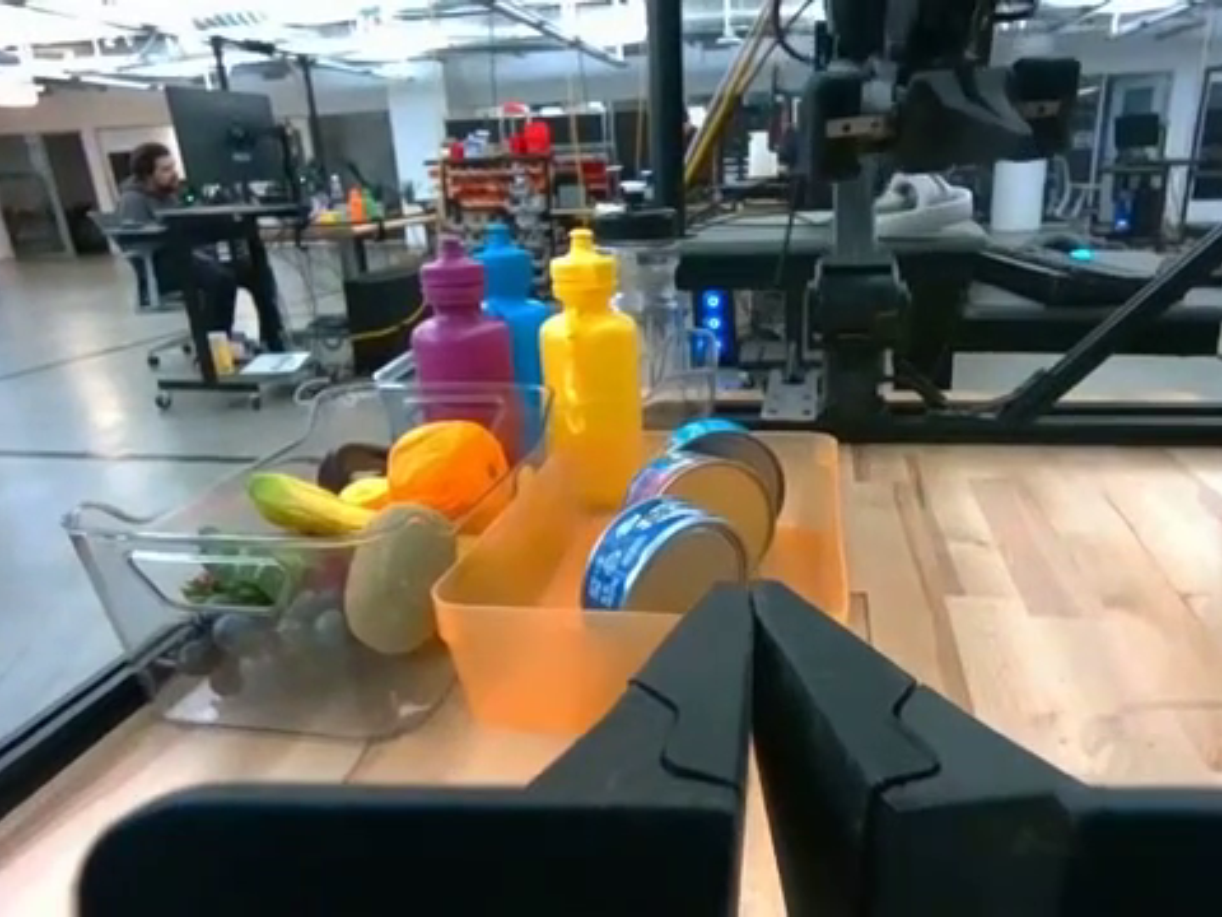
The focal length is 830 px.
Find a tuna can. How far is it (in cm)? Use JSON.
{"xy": [714, 436], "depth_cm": 51.0}
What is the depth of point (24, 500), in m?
3.151
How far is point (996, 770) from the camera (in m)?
0.060
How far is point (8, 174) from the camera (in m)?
5.320
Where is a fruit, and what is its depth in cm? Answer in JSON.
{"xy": [398, 564], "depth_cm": 38.5}
